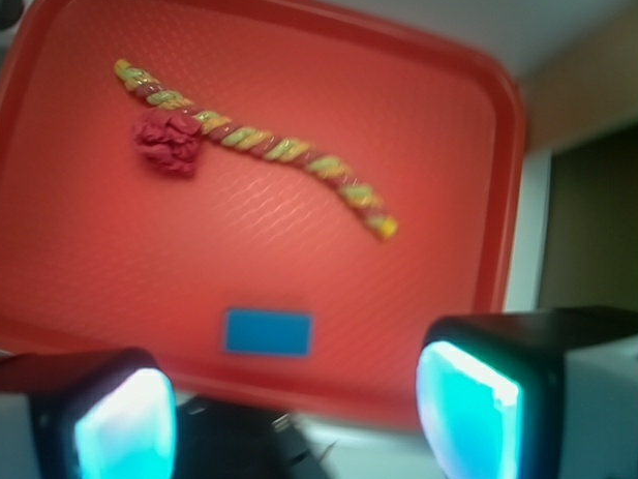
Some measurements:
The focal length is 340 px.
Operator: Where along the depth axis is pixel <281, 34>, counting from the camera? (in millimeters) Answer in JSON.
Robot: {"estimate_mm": 268}
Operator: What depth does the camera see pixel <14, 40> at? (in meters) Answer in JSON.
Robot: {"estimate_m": 0.23}
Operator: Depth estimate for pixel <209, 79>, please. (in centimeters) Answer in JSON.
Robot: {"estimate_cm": 26}
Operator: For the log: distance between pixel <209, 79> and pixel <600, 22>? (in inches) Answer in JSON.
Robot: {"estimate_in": 11}
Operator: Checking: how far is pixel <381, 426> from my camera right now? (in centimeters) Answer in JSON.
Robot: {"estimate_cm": 26}
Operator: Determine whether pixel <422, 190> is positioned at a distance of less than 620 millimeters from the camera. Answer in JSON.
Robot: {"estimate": true}
